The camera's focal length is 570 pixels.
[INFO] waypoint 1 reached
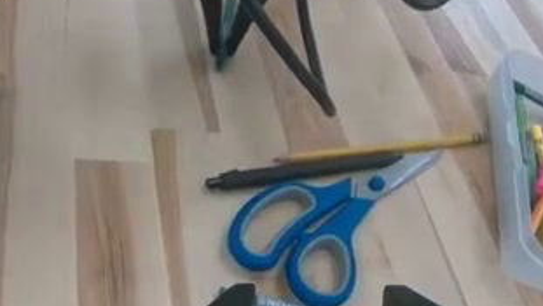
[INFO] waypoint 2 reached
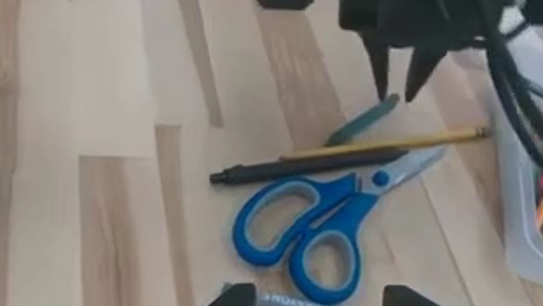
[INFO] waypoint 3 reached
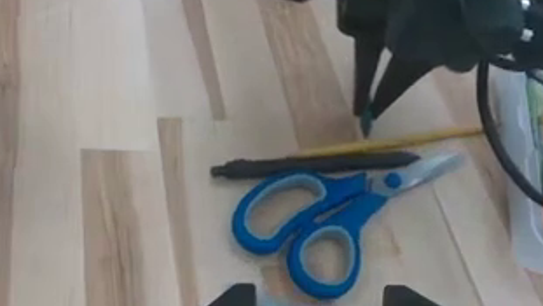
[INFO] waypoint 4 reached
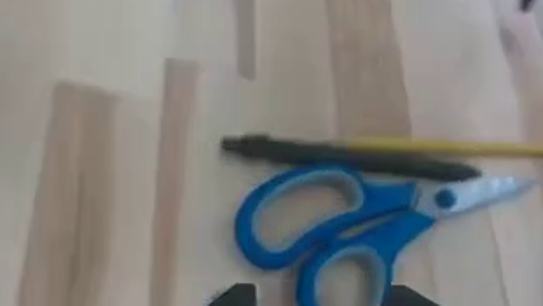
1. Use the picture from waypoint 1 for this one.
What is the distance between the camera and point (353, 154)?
37.6 centimetres from the camera.
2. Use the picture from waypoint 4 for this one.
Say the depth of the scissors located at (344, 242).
Approximately 23.8 centimetres.
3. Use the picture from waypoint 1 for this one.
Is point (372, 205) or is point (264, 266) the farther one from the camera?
Point (372, 205) sits farther back.
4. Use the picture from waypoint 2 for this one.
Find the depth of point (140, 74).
About 36.5 centimetres.
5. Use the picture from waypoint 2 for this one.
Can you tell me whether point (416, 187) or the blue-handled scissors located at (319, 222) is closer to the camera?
The blue-handled scissors located at (319, 222) are nearer the lens.
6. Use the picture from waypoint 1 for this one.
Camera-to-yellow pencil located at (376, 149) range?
About 38.8 centimetres from the camera.
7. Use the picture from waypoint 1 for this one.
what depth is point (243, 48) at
42.2 centimetres or so.
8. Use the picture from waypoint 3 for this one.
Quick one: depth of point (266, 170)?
Approximately 33.1 centimetres.
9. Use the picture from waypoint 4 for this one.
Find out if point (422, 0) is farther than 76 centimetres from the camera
No.
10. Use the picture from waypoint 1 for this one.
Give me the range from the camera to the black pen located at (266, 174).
Its depth is about 33.8 centimetres.
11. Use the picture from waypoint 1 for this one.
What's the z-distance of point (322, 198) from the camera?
Estimated at 33.6 centimetres.
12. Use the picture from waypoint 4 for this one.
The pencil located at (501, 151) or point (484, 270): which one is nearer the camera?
Point (484, 270), I think.
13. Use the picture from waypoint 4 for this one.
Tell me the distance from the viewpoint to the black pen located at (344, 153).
26.9 centimetres.
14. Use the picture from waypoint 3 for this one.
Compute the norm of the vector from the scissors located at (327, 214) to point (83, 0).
I get 21.4 centimetres.
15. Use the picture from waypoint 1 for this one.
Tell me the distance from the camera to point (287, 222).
32.2 centimetres.
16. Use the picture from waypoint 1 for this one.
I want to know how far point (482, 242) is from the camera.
Around 37.2 centimetres.
